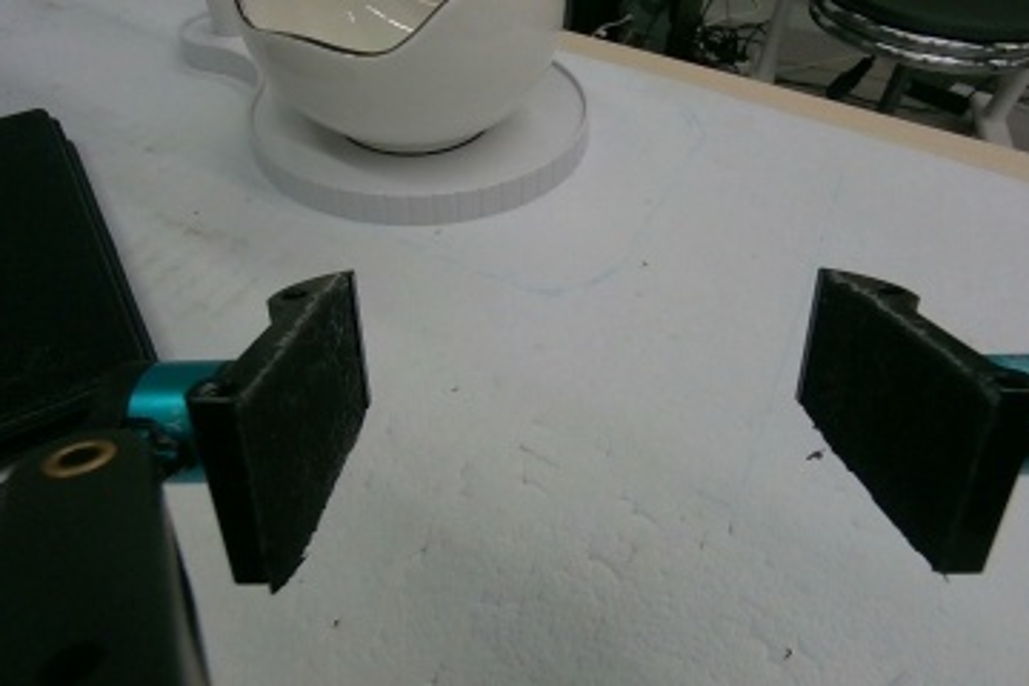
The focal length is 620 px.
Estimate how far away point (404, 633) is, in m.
0.156
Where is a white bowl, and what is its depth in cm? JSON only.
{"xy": [407, 72], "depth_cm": 22.4}
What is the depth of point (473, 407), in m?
0.203
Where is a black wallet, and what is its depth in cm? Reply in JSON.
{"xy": [35, 321], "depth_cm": 19.9}
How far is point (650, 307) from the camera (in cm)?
23.7
